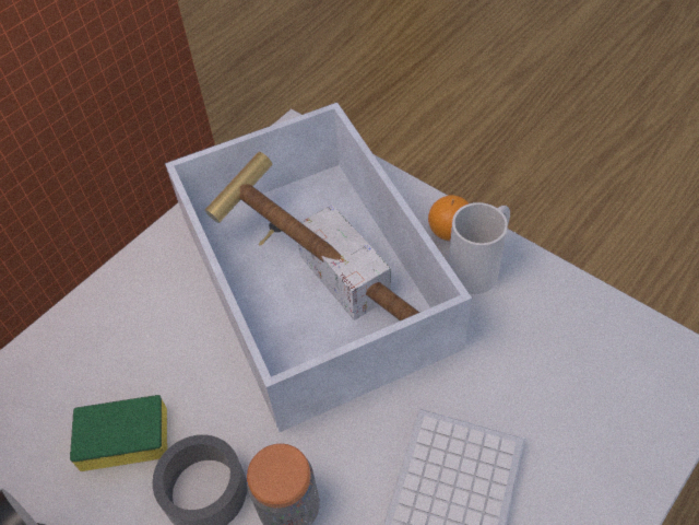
### How much depth separates the jar at pixel (283, 486) from the mug at pixel (478, 257) (inches)?
about 7.3 inches

### Check whether the distance from the camera to the sponge at pixel (118, 433) is below 90 inches.
yes

### Is the camera more than 20 inches away from the spot at pixel (299, 181)?
yes

### What's the 3D distance the sponge at pixel (118, 433) to the mug at pixel (478, 257) (inches)?
about 19.3 inches

### is the spot at pixel (348, 389) closer than 30 inches to the camera
no

### Say the depth of the spot at pixel (295, 186). [inches]
about 46.4 inches

